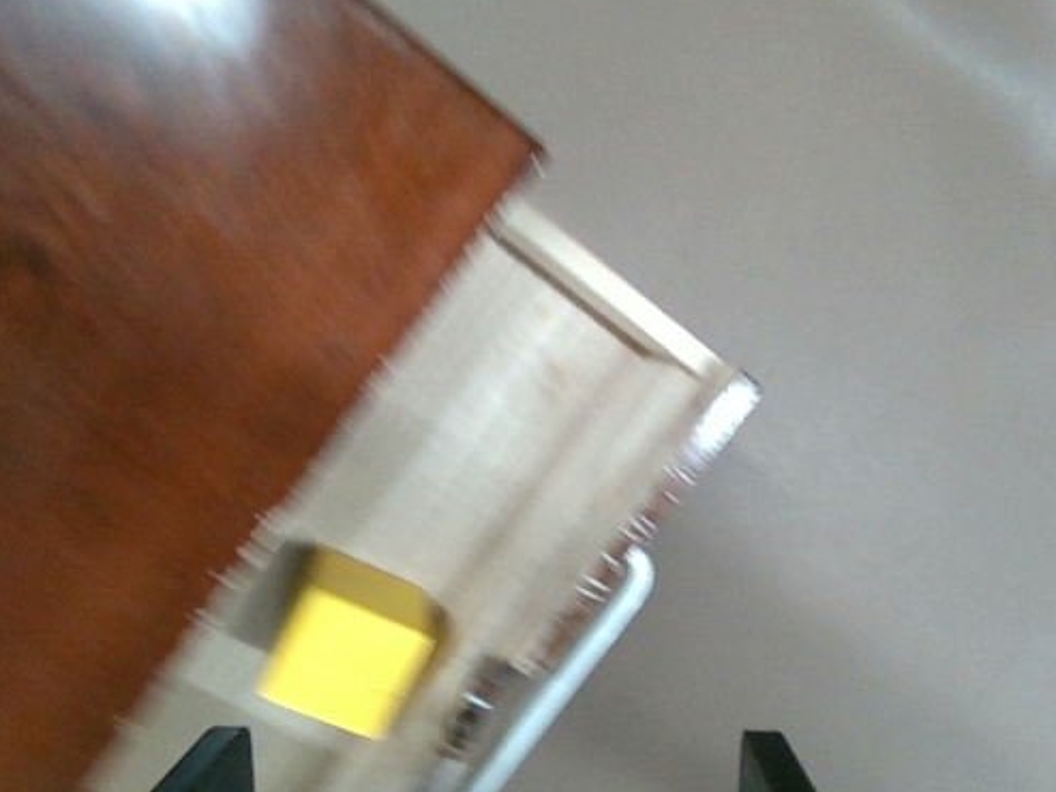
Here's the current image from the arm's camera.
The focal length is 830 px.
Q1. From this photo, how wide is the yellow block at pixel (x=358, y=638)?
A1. About 5.6 cm, judging by the image.

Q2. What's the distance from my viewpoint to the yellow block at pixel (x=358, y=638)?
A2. I'd say 32.6 cm.

